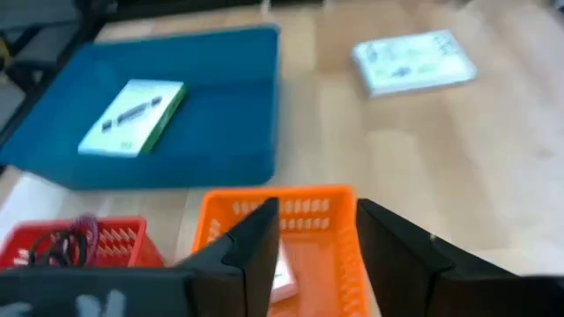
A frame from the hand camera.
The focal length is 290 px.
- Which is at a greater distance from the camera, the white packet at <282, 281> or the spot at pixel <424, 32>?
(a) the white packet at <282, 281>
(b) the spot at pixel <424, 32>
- b
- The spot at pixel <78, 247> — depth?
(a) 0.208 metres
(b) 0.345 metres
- a
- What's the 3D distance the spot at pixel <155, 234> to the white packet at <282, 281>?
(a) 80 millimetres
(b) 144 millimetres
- b
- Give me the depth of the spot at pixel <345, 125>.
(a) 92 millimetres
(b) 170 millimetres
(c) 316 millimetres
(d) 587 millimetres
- c
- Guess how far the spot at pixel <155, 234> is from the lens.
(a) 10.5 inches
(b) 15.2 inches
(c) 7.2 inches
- a
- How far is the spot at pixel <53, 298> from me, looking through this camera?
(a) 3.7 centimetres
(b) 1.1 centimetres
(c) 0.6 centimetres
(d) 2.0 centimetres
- a
